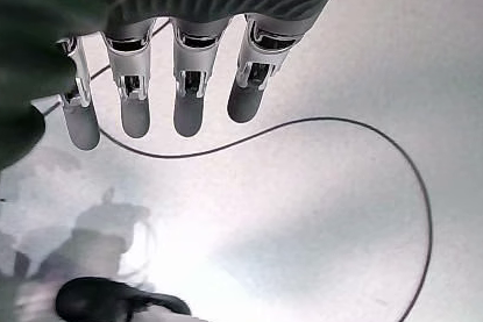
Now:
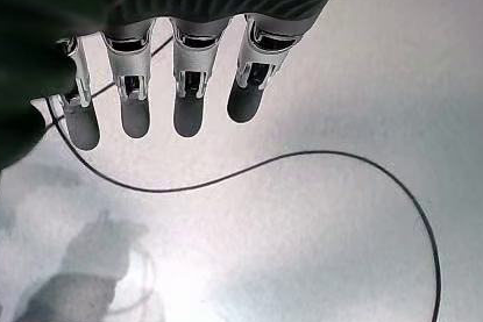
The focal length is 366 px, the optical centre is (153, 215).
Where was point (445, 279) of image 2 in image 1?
[437, 238]
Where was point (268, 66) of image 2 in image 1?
on the gripper
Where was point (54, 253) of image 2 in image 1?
[75, 213]
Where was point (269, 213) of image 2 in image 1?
[273, 176]
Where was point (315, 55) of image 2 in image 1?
[323, 22]
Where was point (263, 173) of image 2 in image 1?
[269, 139]
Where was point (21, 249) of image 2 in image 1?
[45, 209]
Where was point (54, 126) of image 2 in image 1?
hidden
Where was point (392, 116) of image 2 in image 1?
[396, 83]
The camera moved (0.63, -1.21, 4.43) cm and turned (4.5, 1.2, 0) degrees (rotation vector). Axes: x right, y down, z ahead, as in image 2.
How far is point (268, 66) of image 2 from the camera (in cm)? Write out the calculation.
Match in image 1: it moves with the camera, so can't triangulate
Estimated depth ≈ 13.9 cm
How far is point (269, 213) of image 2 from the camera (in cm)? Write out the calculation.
Match in image 1: (273, 176)
Lens distortion: small
Without the rotation = (273, 176) rotated by (-4.5, -1.2, 0) degrees = (264, 205)
Disparity in y = 205 - 213 = -8 px, too small to triangulate
Estimated depth ≈ 52.9 cm
